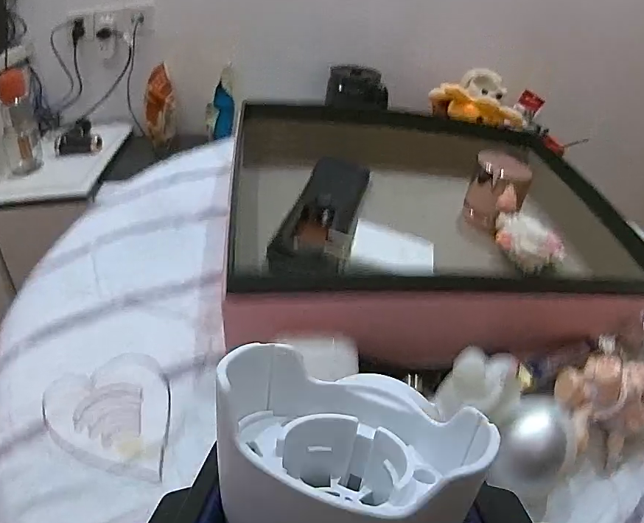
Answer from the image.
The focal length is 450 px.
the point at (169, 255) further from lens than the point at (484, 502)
Yes
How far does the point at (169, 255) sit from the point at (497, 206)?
Approx. 23.6 cm
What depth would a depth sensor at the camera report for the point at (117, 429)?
Approx. 17.7 cm
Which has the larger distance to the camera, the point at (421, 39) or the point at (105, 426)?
The point at (421, 39)
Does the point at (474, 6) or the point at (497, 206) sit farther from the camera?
The point at (474, 6)
